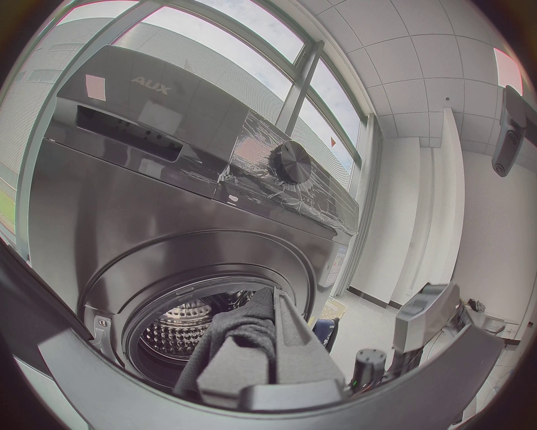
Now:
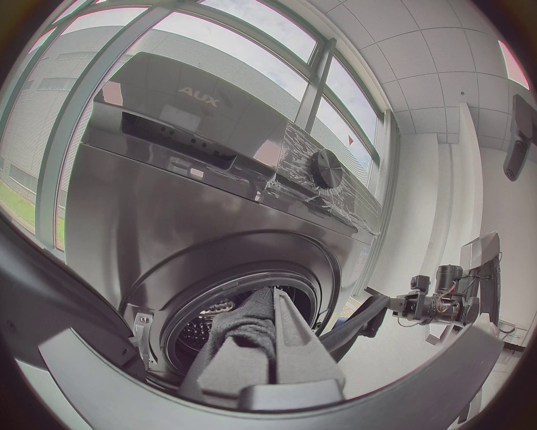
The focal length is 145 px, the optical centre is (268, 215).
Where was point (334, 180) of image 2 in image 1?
[301, 175]
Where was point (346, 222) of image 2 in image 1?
[318, 221]
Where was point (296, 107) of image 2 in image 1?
[279, 107]
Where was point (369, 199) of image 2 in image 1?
[345, 198]
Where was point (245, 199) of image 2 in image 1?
[196, 194]
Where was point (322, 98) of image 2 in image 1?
[306, 99]
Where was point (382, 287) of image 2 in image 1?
[365, 287]
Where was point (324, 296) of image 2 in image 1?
[298, 299]
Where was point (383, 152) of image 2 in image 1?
[365, 154]
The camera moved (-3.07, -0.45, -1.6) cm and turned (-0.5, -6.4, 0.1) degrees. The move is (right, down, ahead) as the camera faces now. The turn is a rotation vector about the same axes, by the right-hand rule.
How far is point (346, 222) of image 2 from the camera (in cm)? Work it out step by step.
Match in image 1: (318, 221)
Lens distortion: too large to triangulate
Depth: about 25.3 cm
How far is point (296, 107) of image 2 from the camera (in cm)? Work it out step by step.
Match in image 1: (279, 107)
Lens distortion: too large to triangulate
Depth: about 106.6 cm
